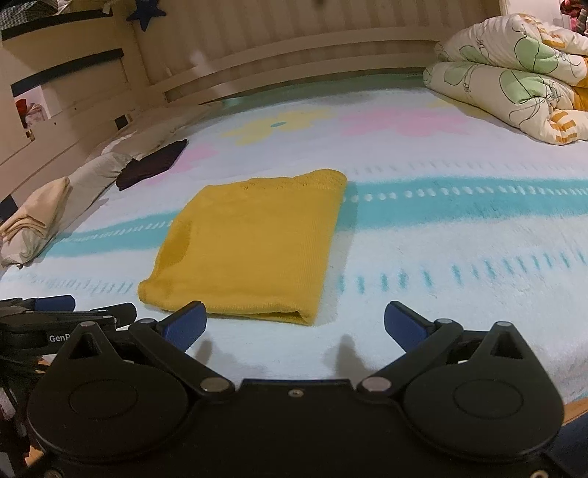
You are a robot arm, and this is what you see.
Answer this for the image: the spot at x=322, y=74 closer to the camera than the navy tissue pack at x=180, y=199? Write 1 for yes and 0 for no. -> not in the image
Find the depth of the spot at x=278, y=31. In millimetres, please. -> about 1002 millimetres
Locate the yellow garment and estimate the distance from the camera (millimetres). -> x=254, y=243, 267 millimetres
